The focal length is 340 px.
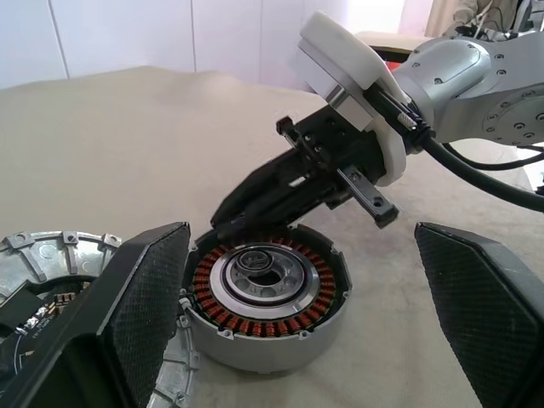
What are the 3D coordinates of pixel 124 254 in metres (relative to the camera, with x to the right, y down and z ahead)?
(-0.031, 0.010, 0.071)

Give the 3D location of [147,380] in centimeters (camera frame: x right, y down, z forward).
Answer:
(-2.6, 3.6, 6.8)

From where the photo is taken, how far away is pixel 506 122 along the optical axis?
0.201 m

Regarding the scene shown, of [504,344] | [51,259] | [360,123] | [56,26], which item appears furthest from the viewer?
[56,26]

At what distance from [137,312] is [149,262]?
1.1 centimetres

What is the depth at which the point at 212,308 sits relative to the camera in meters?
0.141

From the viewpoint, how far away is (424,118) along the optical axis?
0.194 m

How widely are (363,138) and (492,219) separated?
0.158 m

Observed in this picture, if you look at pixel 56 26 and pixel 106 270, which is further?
pixel 56 26

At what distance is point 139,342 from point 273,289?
0.092 metres

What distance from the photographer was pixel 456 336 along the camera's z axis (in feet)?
0.257

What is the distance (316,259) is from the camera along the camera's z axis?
16.6cm

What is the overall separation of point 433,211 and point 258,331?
19.3 centimetres

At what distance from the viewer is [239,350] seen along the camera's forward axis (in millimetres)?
132

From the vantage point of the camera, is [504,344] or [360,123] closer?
[504,344]

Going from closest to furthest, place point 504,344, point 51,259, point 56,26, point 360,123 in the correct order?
1. point 504,344
2. point 51,259
3. point 360,123
4. point 56,26

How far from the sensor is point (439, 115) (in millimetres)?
197

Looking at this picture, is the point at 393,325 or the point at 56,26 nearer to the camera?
the point at 393,325

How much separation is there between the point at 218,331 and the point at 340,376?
5.8 centimetres

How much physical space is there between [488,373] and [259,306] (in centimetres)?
9.3

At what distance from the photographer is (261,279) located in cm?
16.2

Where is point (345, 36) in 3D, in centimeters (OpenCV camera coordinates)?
(2.9, -6.6, 12.9)

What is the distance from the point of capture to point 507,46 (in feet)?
0.659
